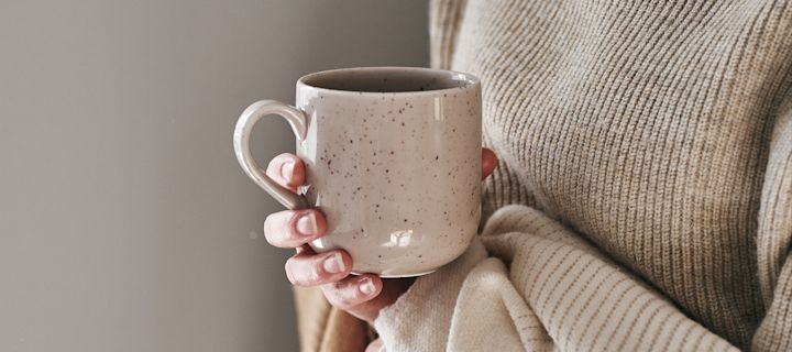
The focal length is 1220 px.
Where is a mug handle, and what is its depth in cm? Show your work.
Pixel: (248, 155)
Opposite edges: (261, 100), (284, 206)
Span in the image = √((284 − 261)² + (206 − 100)²) = 108 px
True span ≈ 5.0 cm
Distance from the camera = focal length × true span ÷ span in the image = 1220 × 5.0 ÷ 108 = 56.5 cm
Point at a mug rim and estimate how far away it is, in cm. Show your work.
Pixel: (464, 77)
Opposite edges: (297, 81), (480, 81)
Span in the image = 480 − 297 = 183 px
True span ≈ 8.8 cm
Distance from the camera = focal length × true span ÷ span in the image = 1220 × 8.8 ÷ 183 = 58.7 cm
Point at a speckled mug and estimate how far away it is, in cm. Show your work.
Pixel: (384, 164)
Opposite edges: (263, 100), (476, 226)
Span in the image = √((476 − 263)² + (226 − 100)²) = 247 px
True span ≈ 11.2 cm
Distance from the camera = focal length × true span ÷ span in the image = 1220 × 11.2 ÷ 247 = 55.3 cm
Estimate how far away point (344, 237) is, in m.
0.56
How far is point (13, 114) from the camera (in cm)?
68.0
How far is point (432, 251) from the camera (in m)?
0.57
